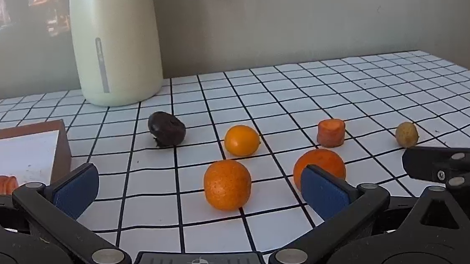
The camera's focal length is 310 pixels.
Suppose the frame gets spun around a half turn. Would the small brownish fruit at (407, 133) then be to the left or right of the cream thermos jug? left
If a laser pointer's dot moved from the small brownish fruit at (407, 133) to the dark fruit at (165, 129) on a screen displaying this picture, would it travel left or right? left
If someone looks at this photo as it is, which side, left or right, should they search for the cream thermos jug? left
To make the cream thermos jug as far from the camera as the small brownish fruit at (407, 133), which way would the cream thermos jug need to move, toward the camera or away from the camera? toward the camera
